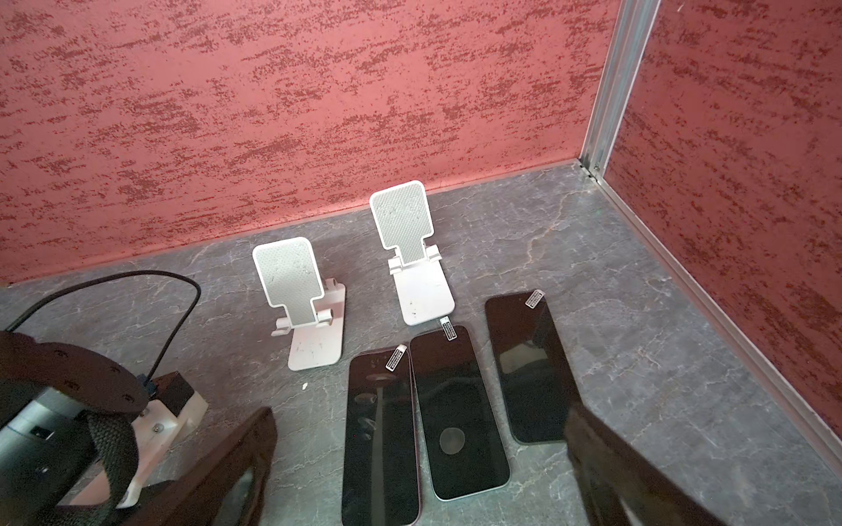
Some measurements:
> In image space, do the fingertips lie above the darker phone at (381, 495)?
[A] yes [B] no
[A] yes
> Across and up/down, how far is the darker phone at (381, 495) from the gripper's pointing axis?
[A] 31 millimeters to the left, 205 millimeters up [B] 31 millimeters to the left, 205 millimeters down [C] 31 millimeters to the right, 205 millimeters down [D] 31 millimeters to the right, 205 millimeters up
[B] 31 millimeters to the left, 205 millimeters down
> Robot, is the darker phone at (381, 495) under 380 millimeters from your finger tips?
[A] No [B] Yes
[B] Yes
